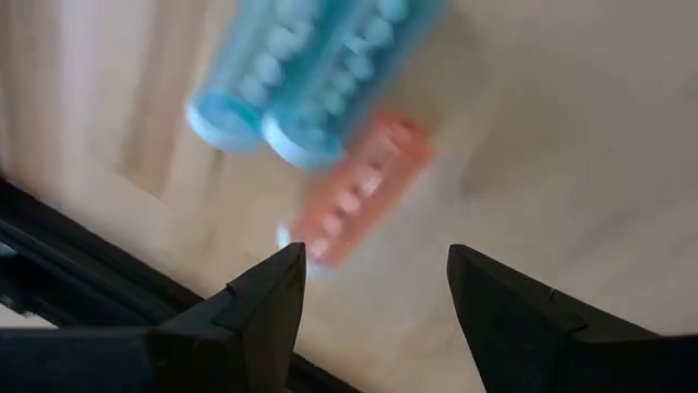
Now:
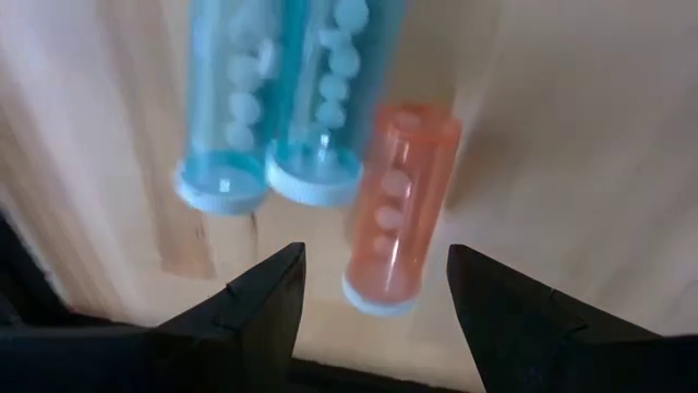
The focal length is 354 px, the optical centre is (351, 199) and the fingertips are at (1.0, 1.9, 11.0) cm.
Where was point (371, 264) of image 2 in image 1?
[313, 232]
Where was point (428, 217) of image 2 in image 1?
[377, 212]
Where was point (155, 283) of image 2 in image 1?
[102, 180]
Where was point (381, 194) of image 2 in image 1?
[347, 179]
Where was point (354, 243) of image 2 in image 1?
[306, 208]
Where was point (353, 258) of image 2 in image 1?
[300, 219]
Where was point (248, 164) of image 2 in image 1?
[247, 114]
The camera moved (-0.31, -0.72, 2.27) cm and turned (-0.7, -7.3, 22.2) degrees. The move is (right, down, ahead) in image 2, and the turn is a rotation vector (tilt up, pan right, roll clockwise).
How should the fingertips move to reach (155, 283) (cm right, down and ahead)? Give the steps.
Match in image 1: (102, 180)
Lens distortion: small
With the camera's turn undone = (102, 180) rotated by (0.7, 7.3, -22.2) degrees = (173, 257)
Shift in y = 257 - 283 = -26 px
Pixels from centre = 257 - 199 = 58 px
Depth = (focal length · move down - pixels from centre · move ahead) / shift = (354 · (-0.72) - 58 · 2.27) / (-26) = (-254.88 - 131.66) / (-26) = -386.54 / (-26) = 14.9 cm
Right of the camera = (x - centre x) · depth / focal length = (155 - 351) · 14.9 / 354 = -8.2 cm
Down from the camera = (y - centre y) · depth / focal length = (283 - 199) · 14.9 / 354 = 3.5 cm
Offset = (right, down, depth) - fingertips = (-8.2, 3.5, 14.9) - (1.0, 1.9, 11.0) = (-9.2, 1.6, 3.9) cm
Between the fingers? no
